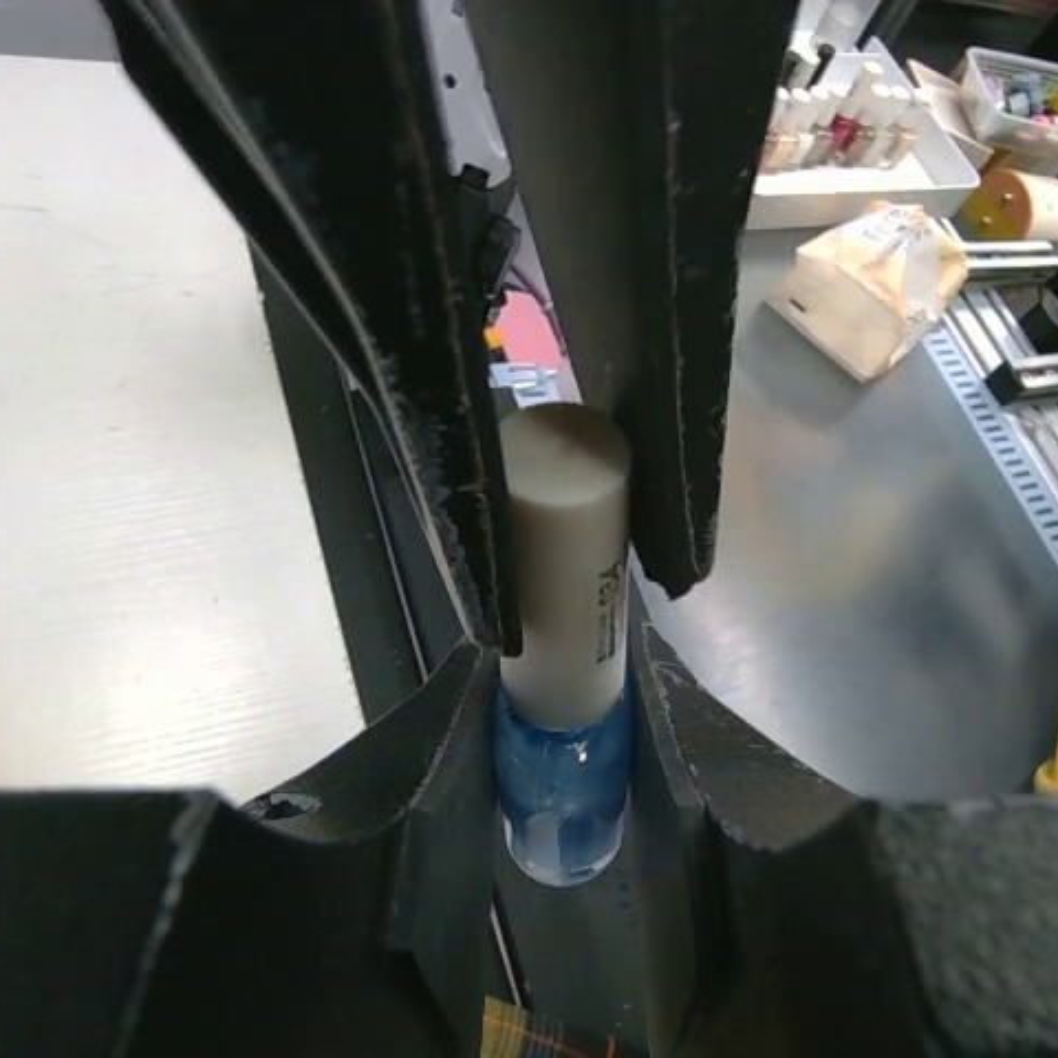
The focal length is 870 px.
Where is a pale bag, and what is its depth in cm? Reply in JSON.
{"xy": [878, 263], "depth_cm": 60.8}
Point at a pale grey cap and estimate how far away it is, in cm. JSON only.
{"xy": [567, 532], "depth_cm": 8.5}
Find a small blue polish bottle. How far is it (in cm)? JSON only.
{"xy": [567, 776], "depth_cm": 11.7}
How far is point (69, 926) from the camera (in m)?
0.03
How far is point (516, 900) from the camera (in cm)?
39.8
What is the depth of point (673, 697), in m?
0.11
